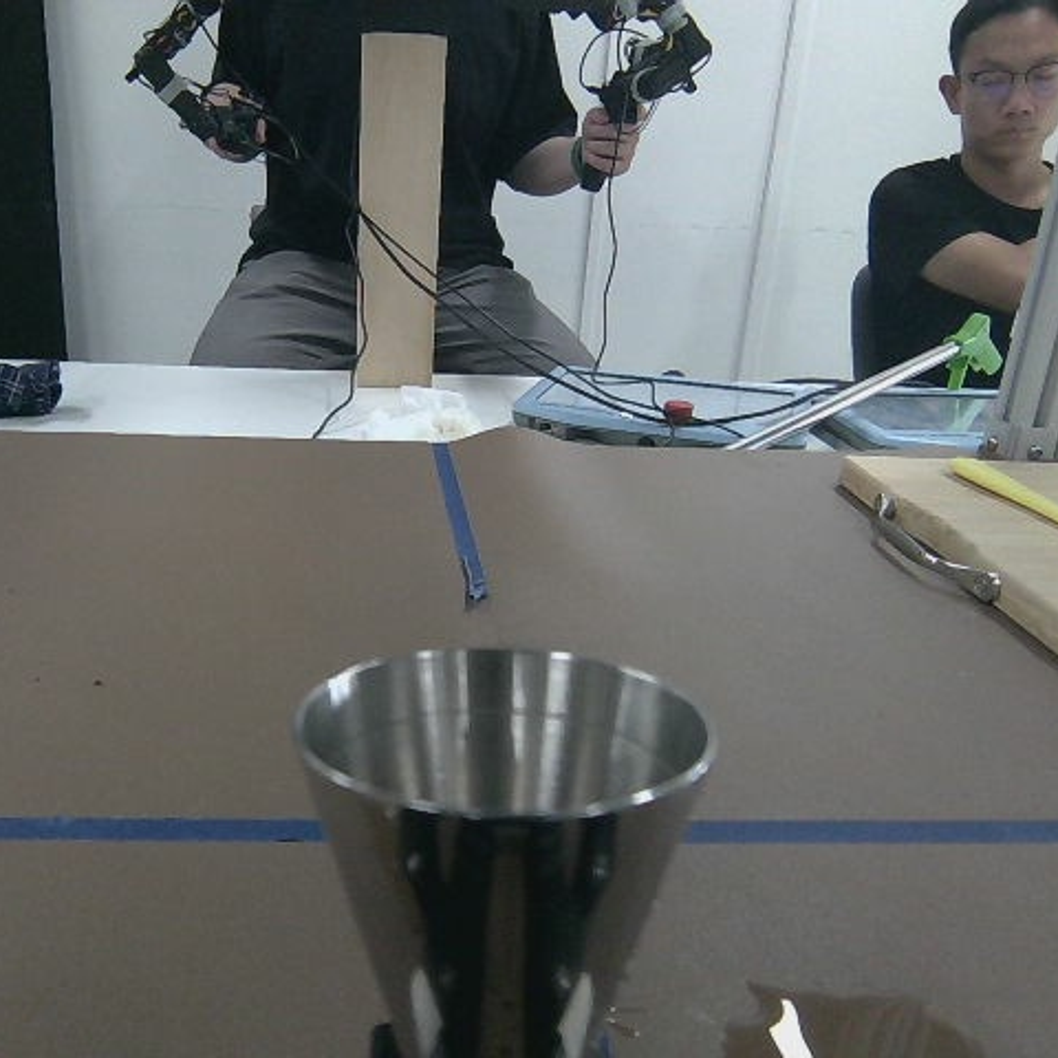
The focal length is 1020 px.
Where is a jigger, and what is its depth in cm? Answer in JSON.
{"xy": [505, 794], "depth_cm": 19.0}
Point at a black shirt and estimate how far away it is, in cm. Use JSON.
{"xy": [289, 49], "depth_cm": 145.4}
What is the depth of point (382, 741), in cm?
18.5
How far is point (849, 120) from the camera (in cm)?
242.1
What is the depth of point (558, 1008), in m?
0.15
